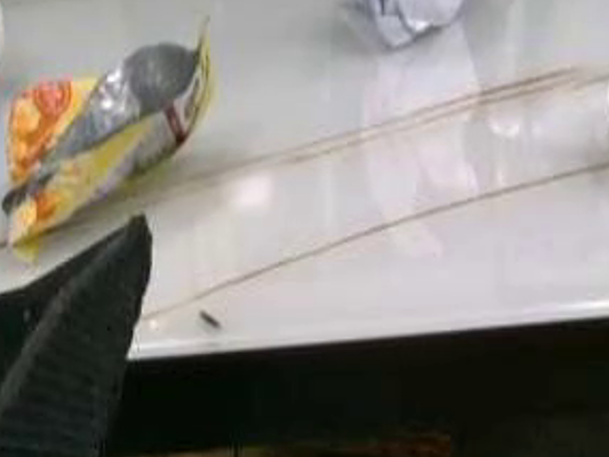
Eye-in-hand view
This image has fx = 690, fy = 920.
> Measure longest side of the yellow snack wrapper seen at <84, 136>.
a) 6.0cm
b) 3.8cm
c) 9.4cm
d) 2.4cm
c
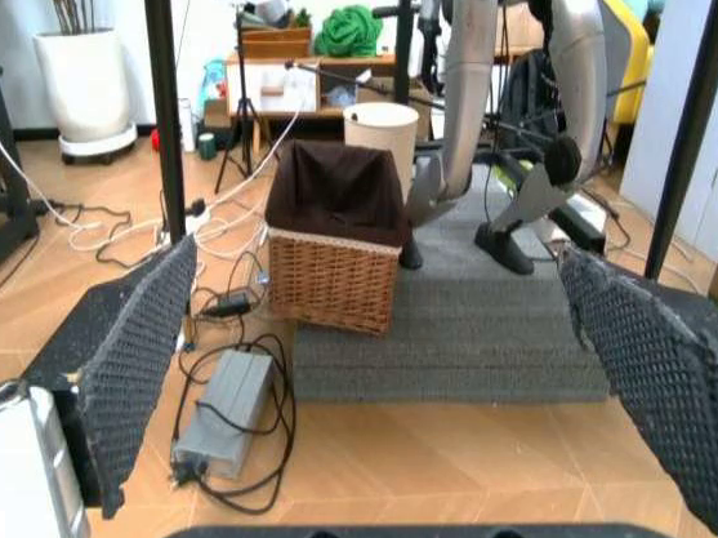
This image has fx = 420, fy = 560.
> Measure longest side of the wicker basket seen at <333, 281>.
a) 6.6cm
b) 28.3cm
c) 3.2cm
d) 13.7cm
b
